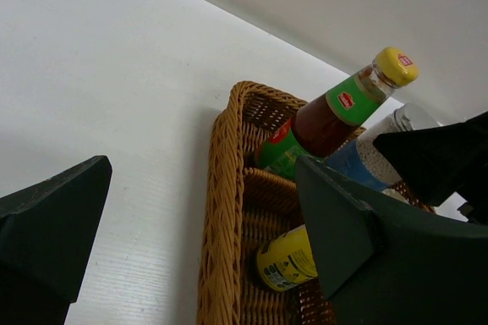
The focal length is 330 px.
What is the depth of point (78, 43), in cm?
37.2
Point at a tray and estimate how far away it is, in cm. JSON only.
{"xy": [252, 204], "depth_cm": 34.8}
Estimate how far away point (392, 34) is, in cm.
61.0
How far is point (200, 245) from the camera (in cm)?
30.5
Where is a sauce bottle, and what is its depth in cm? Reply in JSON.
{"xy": [320, 128], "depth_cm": 29.4}
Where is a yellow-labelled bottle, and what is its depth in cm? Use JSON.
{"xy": [283, 265], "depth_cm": 26.6}
